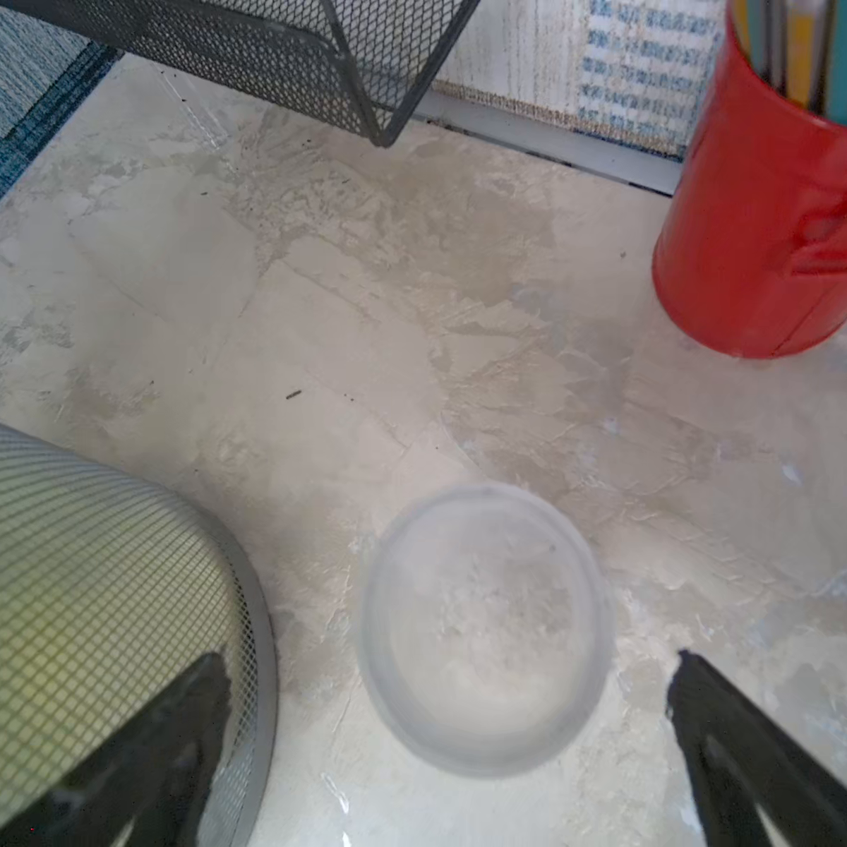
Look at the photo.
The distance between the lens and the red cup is 15 centimeters.
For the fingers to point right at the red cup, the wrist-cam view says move up.
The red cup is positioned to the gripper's right.
